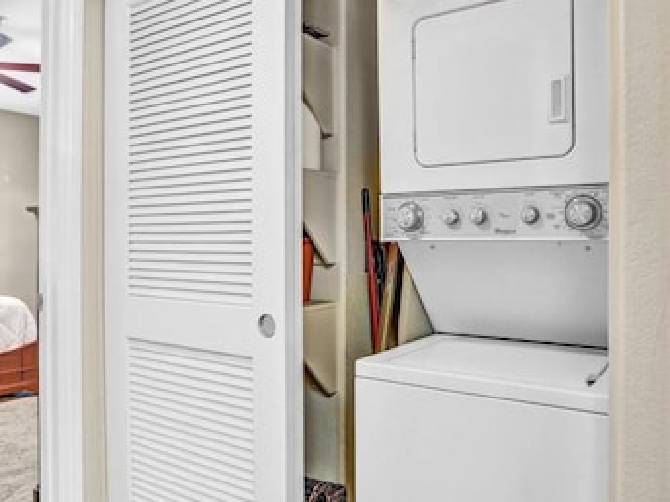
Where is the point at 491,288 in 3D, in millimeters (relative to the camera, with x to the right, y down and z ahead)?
(450, 112, 1937)

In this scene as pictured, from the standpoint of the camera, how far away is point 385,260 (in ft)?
7.71

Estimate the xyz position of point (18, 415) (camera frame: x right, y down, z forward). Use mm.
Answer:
(-2199, 1140, 4365)

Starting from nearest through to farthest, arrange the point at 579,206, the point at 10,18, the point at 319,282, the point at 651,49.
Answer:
1. the point at 651,49
2. the point at 579,206
3. the point at 319,282
4. the point at 10,18

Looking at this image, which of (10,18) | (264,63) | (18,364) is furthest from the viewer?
(18,364)

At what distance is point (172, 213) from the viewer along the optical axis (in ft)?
6.96

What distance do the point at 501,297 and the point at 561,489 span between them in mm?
647

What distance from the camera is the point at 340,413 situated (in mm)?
2196

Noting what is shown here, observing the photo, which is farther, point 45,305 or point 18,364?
point 18,364

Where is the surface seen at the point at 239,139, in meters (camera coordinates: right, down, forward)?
(-0.28, -0.32, 1.95)

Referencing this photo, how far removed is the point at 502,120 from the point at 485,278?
46cm

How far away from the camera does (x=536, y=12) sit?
5.45ft

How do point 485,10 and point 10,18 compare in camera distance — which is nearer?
point 485,10

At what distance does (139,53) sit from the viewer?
2.24 meters

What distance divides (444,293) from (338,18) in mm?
995

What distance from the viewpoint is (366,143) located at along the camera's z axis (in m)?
2.35

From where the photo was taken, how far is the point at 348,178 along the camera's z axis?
224 centimetres

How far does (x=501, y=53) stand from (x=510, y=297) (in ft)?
2.19

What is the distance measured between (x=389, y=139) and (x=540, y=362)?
73 cm

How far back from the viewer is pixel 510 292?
191 centimetres

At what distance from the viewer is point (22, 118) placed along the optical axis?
691 cm

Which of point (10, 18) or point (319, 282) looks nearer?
point (319, 282)

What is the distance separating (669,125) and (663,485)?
0.66 meters
